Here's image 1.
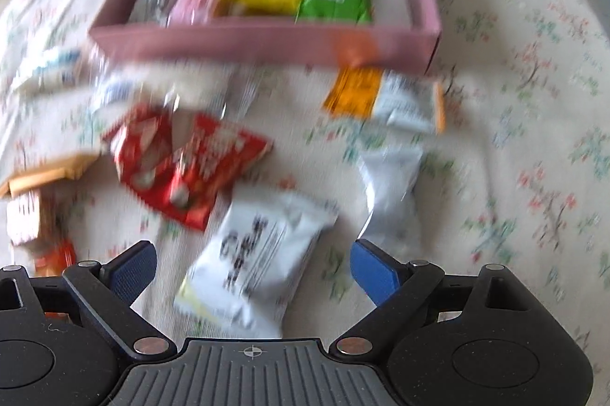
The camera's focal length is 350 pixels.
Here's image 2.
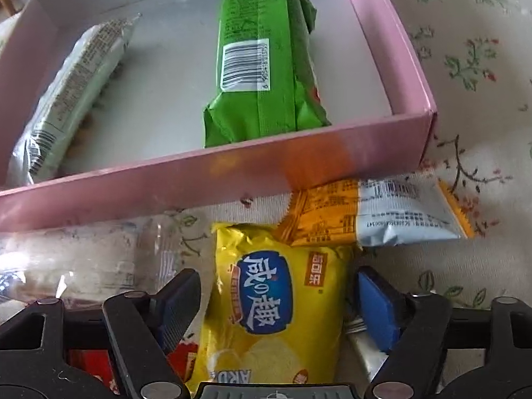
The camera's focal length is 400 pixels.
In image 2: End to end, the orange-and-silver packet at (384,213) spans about 77 millimetres.
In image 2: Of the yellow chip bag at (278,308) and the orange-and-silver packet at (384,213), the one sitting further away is the orange-and-silver packet.
